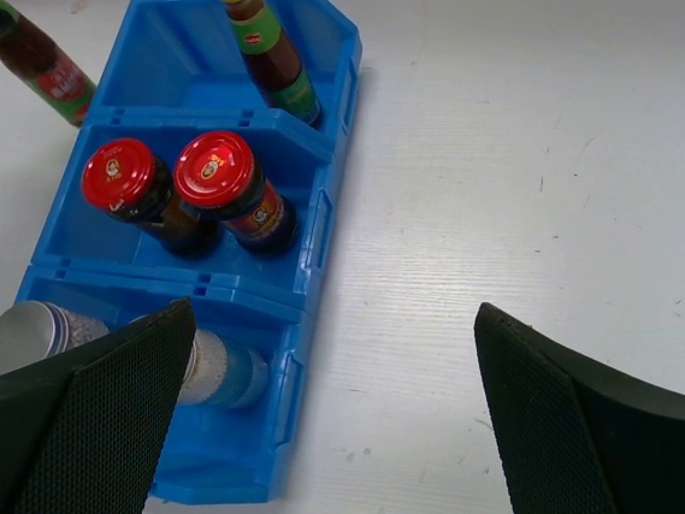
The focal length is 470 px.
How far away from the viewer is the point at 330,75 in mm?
546

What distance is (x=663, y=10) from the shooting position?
484 millimetres

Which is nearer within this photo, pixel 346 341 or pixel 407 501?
pixel 407 501

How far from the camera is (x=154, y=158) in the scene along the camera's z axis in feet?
1.297

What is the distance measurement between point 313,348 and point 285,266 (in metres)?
0.089

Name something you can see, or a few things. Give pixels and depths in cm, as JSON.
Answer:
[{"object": "bin", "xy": [329, 210], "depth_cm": 45.9}]

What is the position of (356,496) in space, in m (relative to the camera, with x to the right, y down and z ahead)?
(0.012, 0.203, 0.396)

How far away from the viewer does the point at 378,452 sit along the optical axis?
40.4cm

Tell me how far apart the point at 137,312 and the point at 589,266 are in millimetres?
443

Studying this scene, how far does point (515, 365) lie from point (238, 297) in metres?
0.278

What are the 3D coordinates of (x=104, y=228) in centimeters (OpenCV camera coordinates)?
(-24.0, -2.9, 47.7)

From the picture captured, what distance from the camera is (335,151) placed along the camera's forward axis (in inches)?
17.87

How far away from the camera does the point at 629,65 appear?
0.472m

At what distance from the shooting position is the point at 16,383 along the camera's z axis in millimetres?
84

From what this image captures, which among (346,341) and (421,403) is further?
(346,341)

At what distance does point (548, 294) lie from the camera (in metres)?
0.415

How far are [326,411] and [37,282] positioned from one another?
0.276 metres

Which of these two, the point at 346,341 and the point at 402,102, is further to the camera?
the point at 402,102
